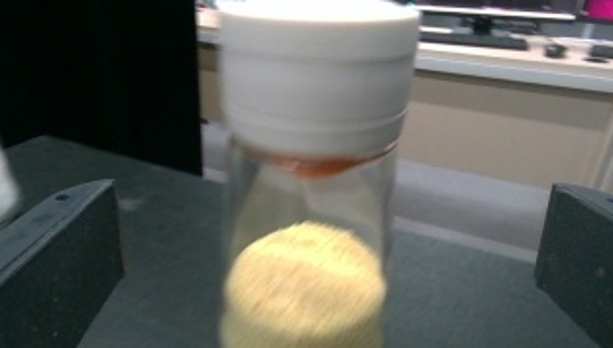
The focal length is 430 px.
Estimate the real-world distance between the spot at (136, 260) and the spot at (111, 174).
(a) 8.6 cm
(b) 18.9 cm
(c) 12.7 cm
c
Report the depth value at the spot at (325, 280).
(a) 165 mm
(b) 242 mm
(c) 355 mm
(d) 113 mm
a
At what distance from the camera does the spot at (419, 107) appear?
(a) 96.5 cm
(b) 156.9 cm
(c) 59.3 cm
b
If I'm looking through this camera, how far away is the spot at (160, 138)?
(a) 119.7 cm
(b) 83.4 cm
a
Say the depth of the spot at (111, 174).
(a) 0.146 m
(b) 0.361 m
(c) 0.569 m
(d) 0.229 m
b
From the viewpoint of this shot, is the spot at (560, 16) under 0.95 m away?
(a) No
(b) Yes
a
